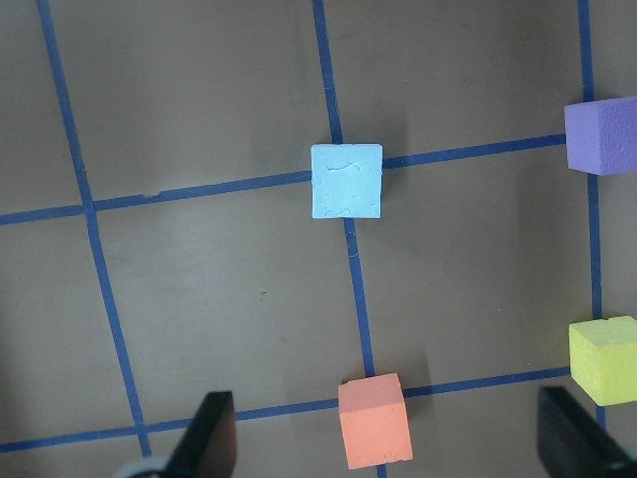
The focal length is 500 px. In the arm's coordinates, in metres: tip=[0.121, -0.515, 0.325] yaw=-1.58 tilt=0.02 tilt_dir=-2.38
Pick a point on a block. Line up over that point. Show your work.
Block: pixel (617, 353)
Where the gripper would land: (354, 237)
Gap right in the image ≈ 0.233 m
Gap up in the image ≈ -0.104 m
Image right, in the arm's axes = (cos(yaw), sin(yaw)) = (cos(-1.58), sin(-1.58)) = (-0.009, -1.000)
Image up, in the arm's axes = (-sin(yaw), cos(yaw)) = (1.000, -0.009)
Move = gap right × image right + gap up × image up = 0.233 × (-0.009, -1.000) + (-0.104) × (1.000, -0.009) = (-0.106, -0.232) m
New position = tip + move = (0.121, -0.515) + (-0.106, -0.232) = (0.015, -0.747) m
Length of the move = √((-0.106)² + (-0.232)²) = 0.255 m
Lined up to begin with (within 0.02 m)? 0.255 ≥ 0.02, so no
